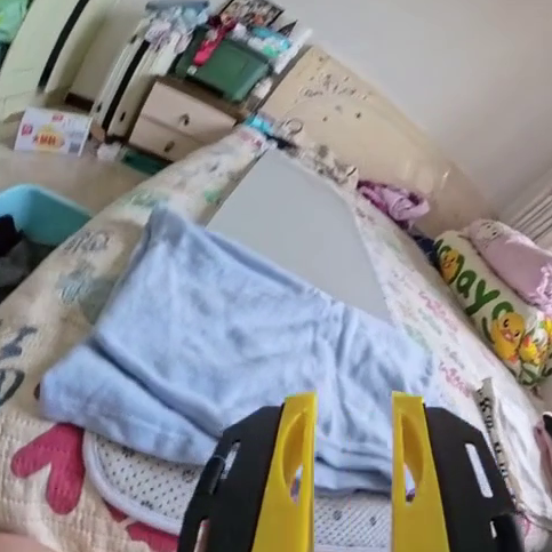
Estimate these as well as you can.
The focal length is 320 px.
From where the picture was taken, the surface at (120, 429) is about 0.220 m away.
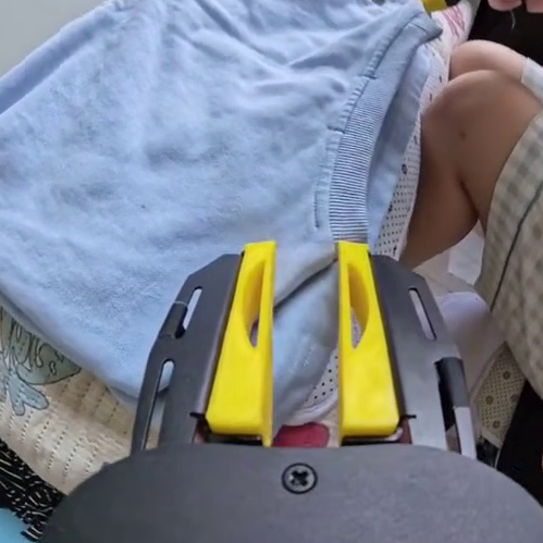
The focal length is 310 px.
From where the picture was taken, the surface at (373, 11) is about 0.284 m away.
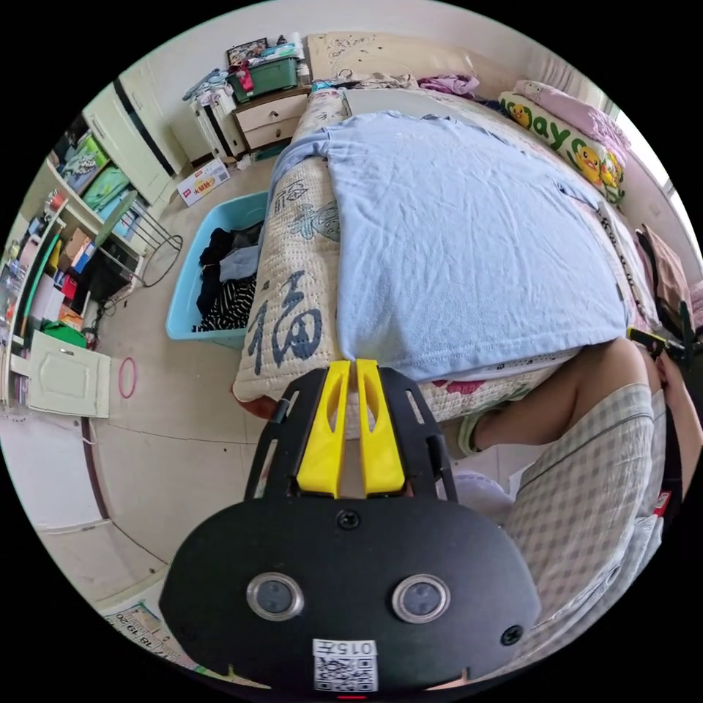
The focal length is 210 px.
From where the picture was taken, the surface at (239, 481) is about 0.642 m away.
